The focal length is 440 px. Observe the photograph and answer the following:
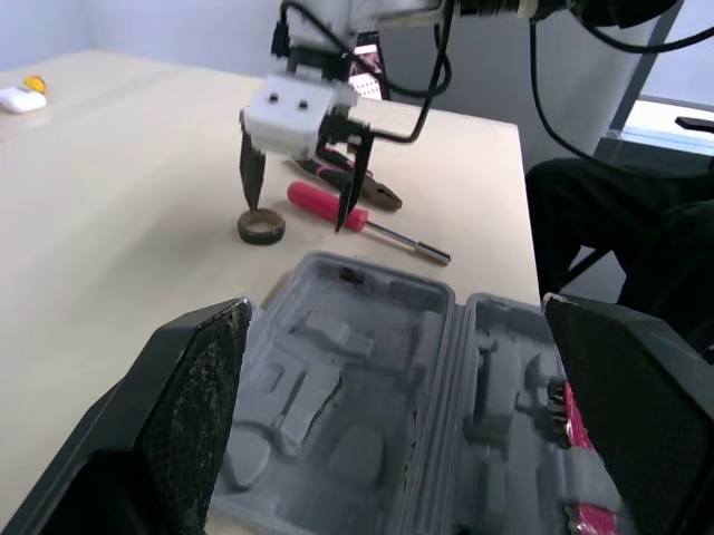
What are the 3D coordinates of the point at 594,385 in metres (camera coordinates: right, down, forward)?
(0.044, 0.022, 0.082)

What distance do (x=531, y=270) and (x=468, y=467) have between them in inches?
8.03

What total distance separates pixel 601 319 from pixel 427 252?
0.302 metres

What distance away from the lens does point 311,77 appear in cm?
30.5

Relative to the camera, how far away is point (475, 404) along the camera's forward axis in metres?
0.250

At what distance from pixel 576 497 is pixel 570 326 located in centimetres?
16.6

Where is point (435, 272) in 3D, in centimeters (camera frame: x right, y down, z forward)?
(6.3, 0.5, 36.4)

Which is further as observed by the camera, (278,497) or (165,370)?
(278,497)

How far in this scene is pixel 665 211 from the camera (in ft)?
2.668

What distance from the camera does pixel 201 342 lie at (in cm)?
7.4

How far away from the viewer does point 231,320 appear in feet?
0.297

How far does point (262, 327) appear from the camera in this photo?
282 millimetres

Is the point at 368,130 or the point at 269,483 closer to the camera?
the point at 269,483

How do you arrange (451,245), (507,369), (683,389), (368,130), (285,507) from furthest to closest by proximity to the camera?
(451,245), (368,130), (507,369), (285,507), (683,389)

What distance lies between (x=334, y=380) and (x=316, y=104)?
0.178 meters

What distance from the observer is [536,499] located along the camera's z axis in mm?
217

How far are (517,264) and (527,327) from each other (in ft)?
0.290

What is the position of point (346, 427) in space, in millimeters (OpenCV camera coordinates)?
(-7, 87, 237)

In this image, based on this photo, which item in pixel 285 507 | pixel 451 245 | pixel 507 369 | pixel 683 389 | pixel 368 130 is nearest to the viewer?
pixel 683 389

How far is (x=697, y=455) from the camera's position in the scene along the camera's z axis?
0.059m

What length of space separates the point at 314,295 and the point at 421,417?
4.83 inches

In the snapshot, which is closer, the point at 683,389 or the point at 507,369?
the point at 683,389

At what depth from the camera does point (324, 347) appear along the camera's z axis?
28.0cm
